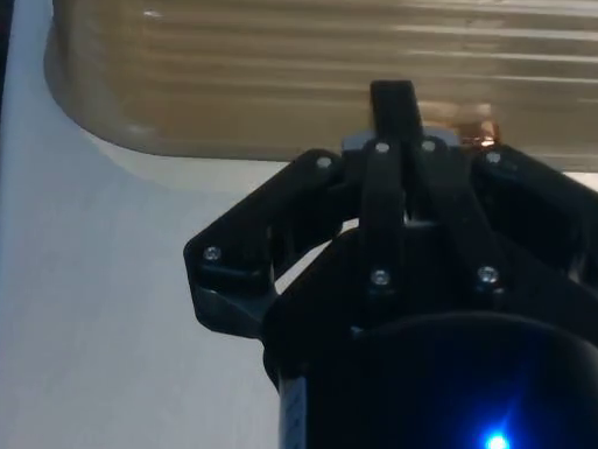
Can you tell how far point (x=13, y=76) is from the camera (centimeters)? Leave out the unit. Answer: 51.0
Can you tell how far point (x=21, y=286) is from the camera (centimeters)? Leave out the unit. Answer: 57.0
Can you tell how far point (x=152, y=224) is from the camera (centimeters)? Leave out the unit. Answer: 55.3
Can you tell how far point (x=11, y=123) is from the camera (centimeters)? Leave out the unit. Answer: 52.2
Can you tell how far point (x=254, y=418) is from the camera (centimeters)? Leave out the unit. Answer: 62.5
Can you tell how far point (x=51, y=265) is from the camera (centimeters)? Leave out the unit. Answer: 56.4
